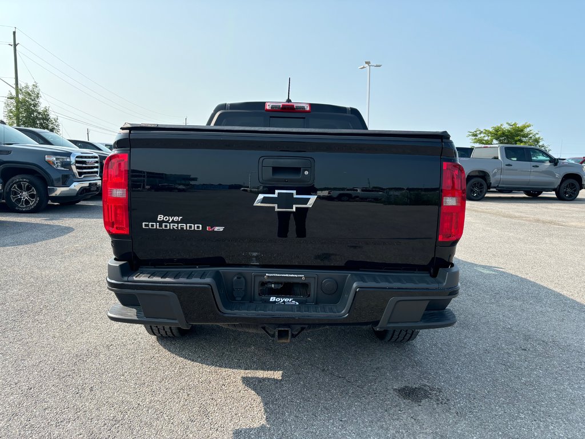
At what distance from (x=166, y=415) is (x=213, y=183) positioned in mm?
1392

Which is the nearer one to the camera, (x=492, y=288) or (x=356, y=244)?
(x=356, y=244)

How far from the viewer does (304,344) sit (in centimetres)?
332

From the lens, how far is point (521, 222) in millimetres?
10438

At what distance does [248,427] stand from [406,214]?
1.54 m

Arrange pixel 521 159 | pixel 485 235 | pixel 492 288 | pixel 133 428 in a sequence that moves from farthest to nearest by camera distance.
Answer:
pixel 521 159, pixel 485 235, pixel 492 288, pixel 133 428

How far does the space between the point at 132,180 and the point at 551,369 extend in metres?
3.24

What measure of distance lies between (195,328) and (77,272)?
243 centimetres

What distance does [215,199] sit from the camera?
2430 mm

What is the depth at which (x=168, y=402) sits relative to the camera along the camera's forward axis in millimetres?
2502

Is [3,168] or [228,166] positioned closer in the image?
[228,166]

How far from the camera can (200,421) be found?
2.34m

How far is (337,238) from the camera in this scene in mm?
2477

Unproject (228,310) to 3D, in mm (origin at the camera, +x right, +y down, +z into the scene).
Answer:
(-378, 541, 2402)

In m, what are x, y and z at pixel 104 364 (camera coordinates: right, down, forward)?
(-1.35, 1.05, 2.92)

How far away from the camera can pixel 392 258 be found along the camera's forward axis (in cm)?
251

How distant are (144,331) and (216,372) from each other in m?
1.01

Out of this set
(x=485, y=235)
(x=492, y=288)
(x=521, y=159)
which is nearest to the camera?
(x=492, y=288)

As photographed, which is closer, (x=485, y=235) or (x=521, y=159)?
(x=485, y=235)

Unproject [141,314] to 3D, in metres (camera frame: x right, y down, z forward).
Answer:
(-0.94, 0.59, 2.52)

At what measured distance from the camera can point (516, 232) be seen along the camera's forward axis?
29.0 feet

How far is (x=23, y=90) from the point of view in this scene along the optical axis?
29.9 m

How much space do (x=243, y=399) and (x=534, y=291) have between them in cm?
397
